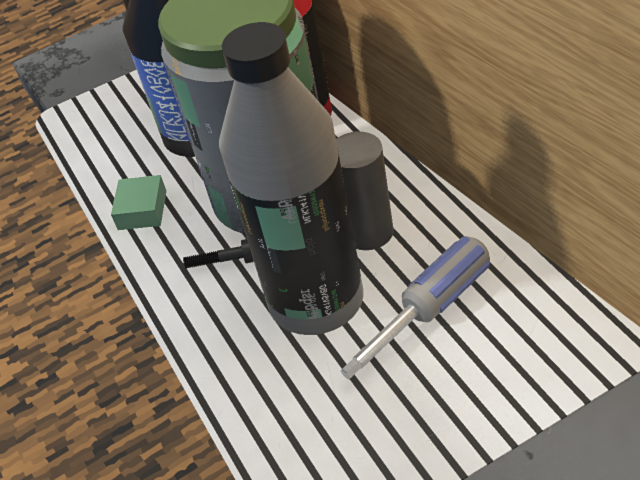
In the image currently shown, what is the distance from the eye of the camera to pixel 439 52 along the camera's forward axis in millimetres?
544

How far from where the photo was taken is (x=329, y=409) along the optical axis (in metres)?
0.515

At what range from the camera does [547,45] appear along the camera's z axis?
18.03 inches

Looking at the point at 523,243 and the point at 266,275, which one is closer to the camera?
the point at 266,275

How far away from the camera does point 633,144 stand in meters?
0.443

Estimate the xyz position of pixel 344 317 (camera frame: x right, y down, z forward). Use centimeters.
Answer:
(1.4, 4.5, 54.9)

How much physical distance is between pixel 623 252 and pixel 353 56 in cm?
23.6

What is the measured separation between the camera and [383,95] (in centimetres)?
63.1

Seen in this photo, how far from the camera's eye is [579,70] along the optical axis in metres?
0.448

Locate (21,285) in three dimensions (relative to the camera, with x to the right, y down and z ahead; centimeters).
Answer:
(-50.6, 7.7, 160.2)

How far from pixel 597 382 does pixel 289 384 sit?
6.57 inches

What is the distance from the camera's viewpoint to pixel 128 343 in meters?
1.480

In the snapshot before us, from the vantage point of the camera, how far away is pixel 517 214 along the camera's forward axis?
0.567 meters

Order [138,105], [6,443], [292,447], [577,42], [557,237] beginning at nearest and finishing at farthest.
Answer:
1. [577,42]
2. [292,447]
3. [557,237]
4. [138,105]
5. [6,443]

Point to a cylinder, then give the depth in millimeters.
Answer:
(366, 189), 552 millimeters

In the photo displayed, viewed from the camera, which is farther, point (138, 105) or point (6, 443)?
point (6, 443)

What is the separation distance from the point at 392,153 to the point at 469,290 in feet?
0.437

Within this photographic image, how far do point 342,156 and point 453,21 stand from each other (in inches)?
3.86

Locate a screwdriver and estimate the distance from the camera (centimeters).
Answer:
(430, 294), 53.0 centimeters
